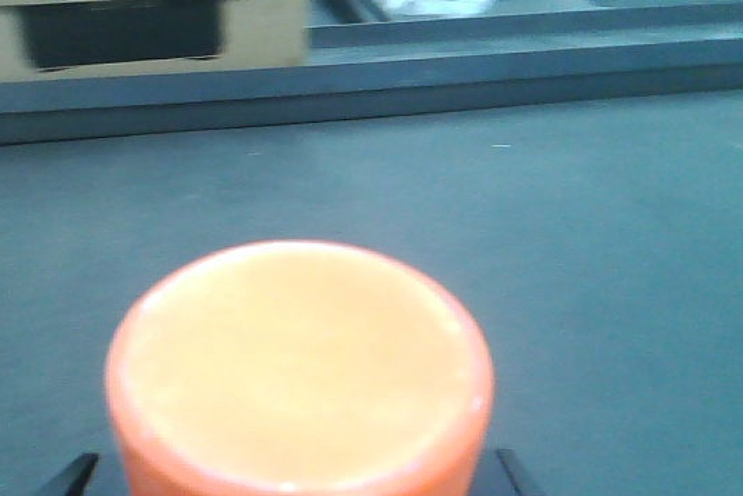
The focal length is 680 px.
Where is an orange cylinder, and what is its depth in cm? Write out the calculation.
Pixel: (298, 386)
Edges: (122, 451), (478, 451)
Size in pixels = 478 - 122 = 356 px
True size ≈ 4.3 cm
Distance from the camera = focal length × true size / size in pixels = 680 × 4.3 / 356 = 8.2 cm
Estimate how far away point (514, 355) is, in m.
0.57
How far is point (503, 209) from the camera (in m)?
0.76
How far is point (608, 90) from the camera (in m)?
1.00
